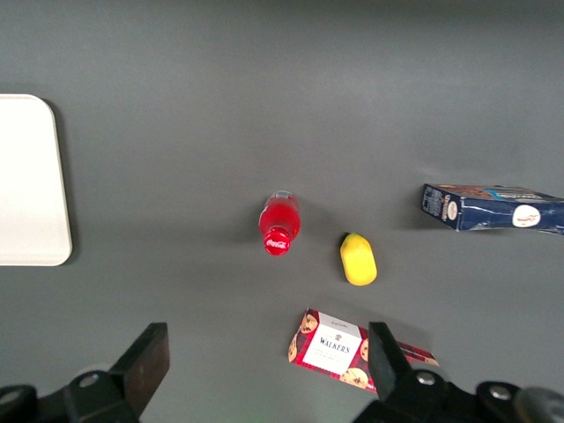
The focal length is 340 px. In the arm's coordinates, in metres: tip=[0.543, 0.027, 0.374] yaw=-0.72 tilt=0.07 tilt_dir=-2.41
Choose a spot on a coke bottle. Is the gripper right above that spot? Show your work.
Coke bottle: at (278, 220)
Spot straight below the gripper: (280, 215)
Offset right in the picture ≈ -0.002 m
Offset up in the picture ≈ -0.004 m
Picture right, in the arm's axes = (cos(yaw), sin(yaw)) = (cos(-0.72), sin(-0.72)) = (0.752, -0.659)
Picture up, in the arm's axes = (-sin(yaw), cos(yaw)) = (0.659, 0.752)
Move = offset right · picture right + offset up · picture up = -0.002 · (0.752, -0.659) + (-0.004) · (0.659, 0.752) = (-0.004, -0.002) m
Goal = tip + move = (0.543, 0.027) + (-0.004, -0.002) = (0.539, 0.025) m
Distance to move = √((-0.004)² + (-0.002)²) = 0.004 m
Lined up (within 0.02 m)? 0.004 < 0.02, so yes
